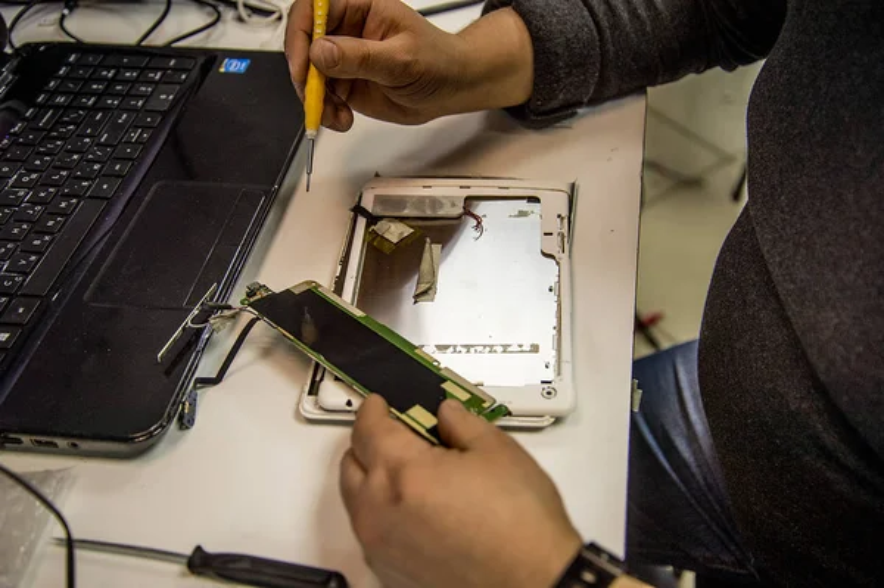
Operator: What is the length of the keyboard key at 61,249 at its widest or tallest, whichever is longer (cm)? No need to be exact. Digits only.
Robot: 9
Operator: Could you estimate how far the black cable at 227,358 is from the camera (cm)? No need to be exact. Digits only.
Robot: 83
